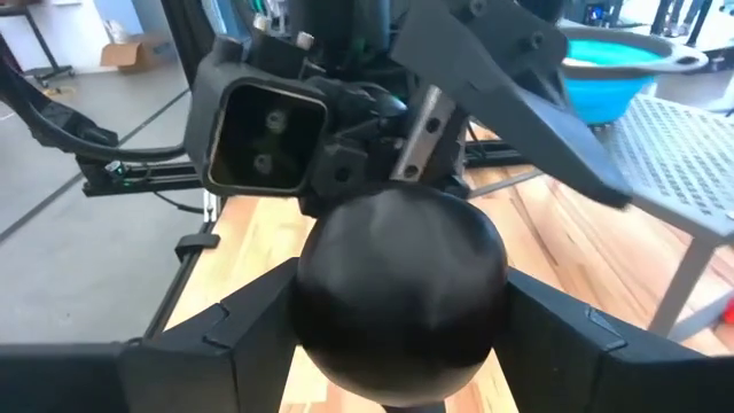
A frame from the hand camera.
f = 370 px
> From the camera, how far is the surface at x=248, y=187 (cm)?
It's roughly 14.9 cm from the lens.
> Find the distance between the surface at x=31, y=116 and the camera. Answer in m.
Depth: 0.565 m.
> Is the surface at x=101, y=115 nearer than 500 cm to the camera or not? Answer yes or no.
Yes
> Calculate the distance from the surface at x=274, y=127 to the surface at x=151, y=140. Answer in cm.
My estimate is 352.3 cm.
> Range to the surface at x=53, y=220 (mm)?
That's 2208 mm.
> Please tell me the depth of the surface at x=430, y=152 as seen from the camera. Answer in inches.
That's 5.7 in.
